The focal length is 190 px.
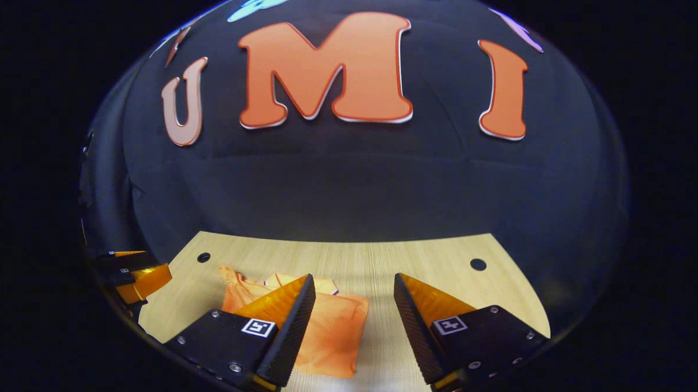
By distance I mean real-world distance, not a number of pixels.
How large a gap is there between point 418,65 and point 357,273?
0.528 metres

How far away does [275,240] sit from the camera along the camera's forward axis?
558 mm

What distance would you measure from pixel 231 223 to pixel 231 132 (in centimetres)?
34.8

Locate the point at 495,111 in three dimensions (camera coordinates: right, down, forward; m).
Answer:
(0.314, -0.211, 0.272)

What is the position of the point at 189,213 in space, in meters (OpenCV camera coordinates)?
(-0.573, 0.068, 0.490)

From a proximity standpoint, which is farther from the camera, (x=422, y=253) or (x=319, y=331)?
(x=422, y=253)

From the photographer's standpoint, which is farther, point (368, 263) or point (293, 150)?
point (368, 263)

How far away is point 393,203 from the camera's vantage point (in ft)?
1.450

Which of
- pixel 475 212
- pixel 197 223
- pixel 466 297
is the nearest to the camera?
pixel 466 297

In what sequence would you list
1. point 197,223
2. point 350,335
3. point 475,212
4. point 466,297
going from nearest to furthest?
point 350,335 → point 466,297 → point 475,212 → point 197,223

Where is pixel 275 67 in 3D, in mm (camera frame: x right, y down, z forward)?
(-137, -276, 255)

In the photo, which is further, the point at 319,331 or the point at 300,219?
the point at 300,219

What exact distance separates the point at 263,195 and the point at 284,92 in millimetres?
290

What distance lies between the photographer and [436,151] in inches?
13.87

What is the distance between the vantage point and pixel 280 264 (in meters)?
0.451

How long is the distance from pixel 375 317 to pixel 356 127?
42.1 cm

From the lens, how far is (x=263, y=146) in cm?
36.5

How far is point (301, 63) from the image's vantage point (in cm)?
25.3

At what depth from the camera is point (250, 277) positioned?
0.393 meters

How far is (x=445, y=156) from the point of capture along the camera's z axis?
356 millimetres

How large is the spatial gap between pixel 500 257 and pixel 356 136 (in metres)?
0.550

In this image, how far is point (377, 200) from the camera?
439 mm

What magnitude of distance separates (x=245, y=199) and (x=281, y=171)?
165mm
